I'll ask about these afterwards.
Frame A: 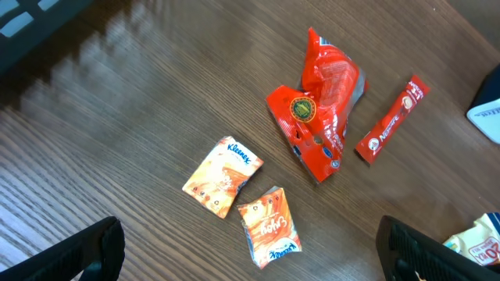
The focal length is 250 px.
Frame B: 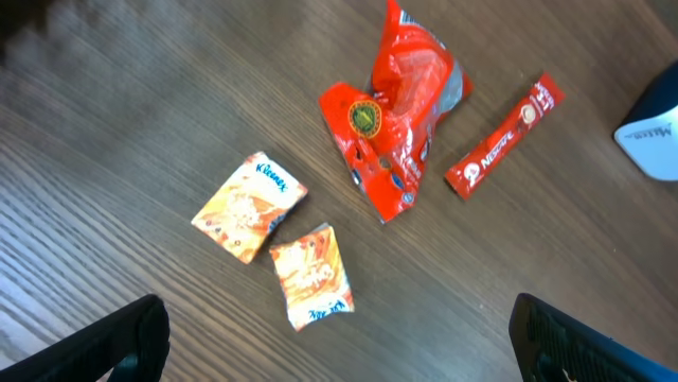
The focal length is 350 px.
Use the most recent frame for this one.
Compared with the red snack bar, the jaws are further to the left in the image.
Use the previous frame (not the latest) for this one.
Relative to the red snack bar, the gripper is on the left.
